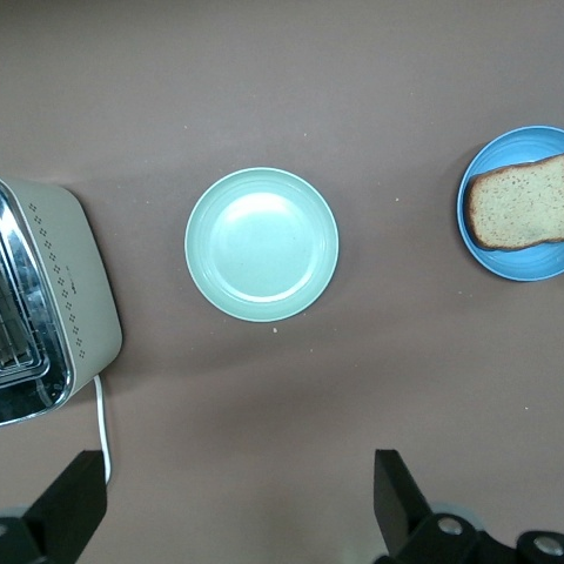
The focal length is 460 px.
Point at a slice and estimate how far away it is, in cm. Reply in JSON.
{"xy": [518, 205], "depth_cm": 58.1}
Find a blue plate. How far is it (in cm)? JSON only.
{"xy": [531, 143], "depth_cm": 58.9}
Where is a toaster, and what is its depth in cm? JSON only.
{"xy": [12, 237], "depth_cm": 42.7}
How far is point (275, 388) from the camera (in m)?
0.64
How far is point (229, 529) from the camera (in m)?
0.67
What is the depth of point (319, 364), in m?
0.64
